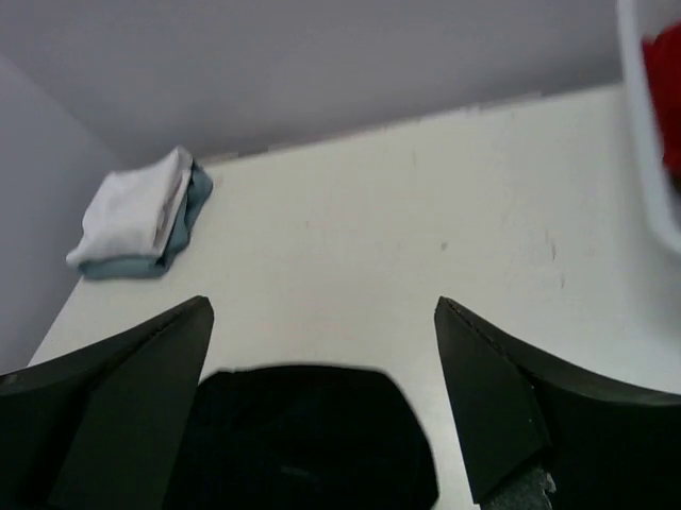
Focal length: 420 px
Query: Could you estimate how far the black cloth at (296, 438) is from the camera, in m? Format: JSON
Result: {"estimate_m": 0.415}
Query: Is the black cloth at (296, 438) leftwards compared to the claw? Format: JSON
Result: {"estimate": true}
